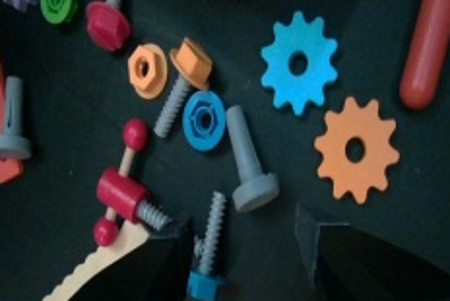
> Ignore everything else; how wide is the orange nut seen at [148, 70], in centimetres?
3.1
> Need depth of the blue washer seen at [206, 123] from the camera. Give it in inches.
9.3
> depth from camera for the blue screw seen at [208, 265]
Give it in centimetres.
22.4
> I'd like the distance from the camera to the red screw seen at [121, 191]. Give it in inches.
9.5
